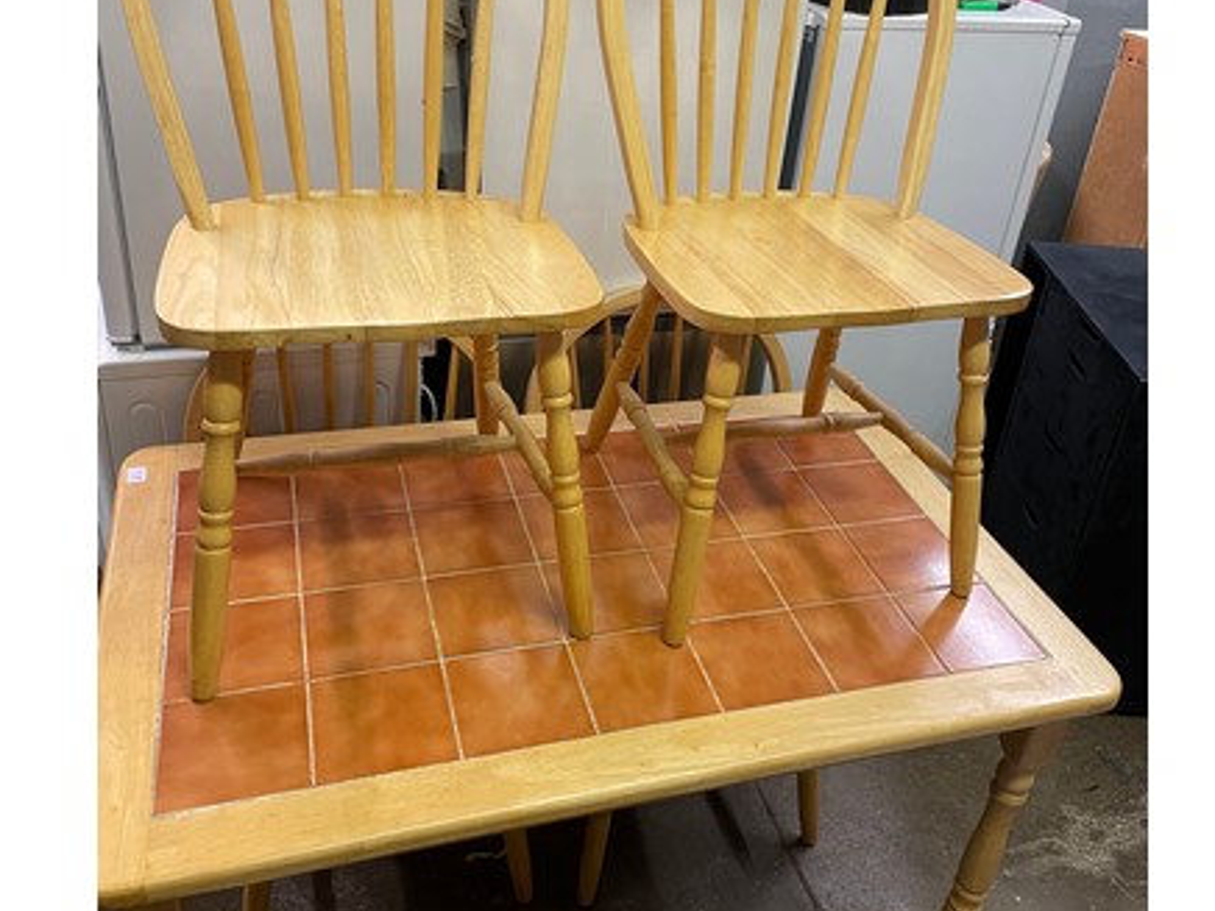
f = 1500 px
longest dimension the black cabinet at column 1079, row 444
71 centimetres.

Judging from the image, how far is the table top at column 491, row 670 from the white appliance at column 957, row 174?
116 centimetres.

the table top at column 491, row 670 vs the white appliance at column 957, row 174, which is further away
The white appliance.

